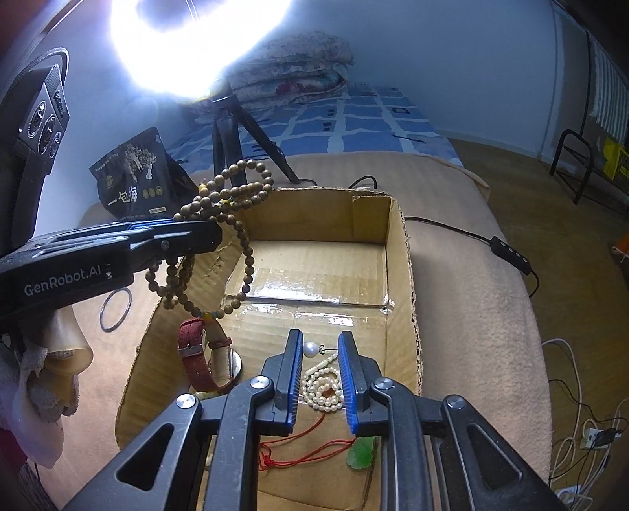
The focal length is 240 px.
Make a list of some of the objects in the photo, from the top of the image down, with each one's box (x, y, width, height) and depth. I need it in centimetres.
black tripod: [211, 79, 90, 107], 21.7 cm
black packaging bag: [90, 127, 108, 94], 31.7 cm
cardboard box: [115, 188, 307, 322], 23.8 cm
black inline switch: [490, 236, 42, 39], 22.4 cm
red strap watch: [178, 318, 59, 74], 14.0 cm
white pearl necklace: [301, 353, 43, 59], 16.0 cm

